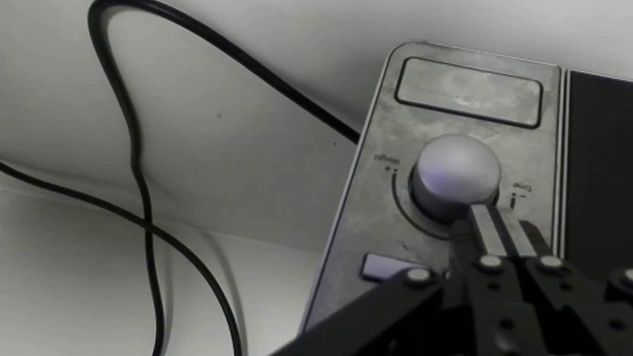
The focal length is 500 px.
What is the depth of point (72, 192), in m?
0.474
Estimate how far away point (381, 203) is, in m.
0.182
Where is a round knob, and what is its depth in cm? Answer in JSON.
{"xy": [456, 173], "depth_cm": 17.6}
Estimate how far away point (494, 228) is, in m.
0.151
